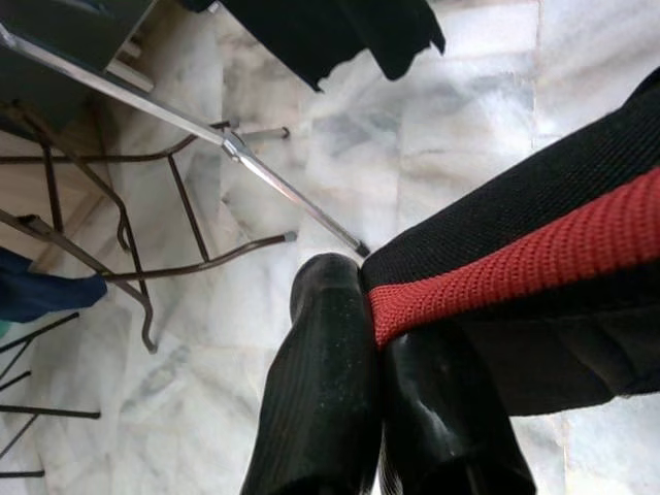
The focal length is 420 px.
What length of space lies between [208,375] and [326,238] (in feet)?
1.663

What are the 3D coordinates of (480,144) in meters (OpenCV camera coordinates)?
(0.298, -0.214, 0.851)

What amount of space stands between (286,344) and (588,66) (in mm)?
928

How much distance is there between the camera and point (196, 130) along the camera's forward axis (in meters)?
0.730

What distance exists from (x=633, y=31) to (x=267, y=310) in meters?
0.948

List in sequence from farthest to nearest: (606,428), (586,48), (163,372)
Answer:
(163,372), (586,48), (606,428)

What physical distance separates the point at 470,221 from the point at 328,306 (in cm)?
3.0

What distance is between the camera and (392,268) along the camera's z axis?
7.8cm

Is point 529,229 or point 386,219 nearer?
point 529,229

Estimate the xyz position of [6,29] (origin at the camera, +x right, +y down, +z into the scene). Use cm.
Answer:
(-40.6, -27.4, 51.5)

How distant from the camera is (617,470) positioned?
2.122ft

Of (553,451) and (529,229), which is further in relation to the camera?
(553,451)

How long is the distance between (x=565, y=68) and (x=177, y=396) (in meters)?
1.234

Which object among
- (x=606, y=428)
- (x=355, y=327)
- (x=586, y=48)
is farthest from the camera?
(x=586, y=48)

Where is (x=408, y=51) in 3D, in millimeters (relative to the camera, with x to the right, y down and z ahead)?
(131, -350, 731)

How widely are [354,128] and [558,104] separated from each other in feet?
1.461

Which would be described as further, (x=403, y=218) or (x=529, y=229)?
(x=403, y=218)

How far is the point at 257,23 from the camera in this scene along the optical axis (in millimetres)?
739

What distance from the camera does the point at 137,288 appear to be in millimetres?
1371

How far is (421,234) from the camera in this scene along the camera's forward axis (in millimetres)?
82

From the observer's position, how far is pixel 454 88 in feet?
2.957

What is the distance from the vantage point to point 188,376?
1.177m

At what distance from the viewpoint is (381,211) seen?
0.942 m
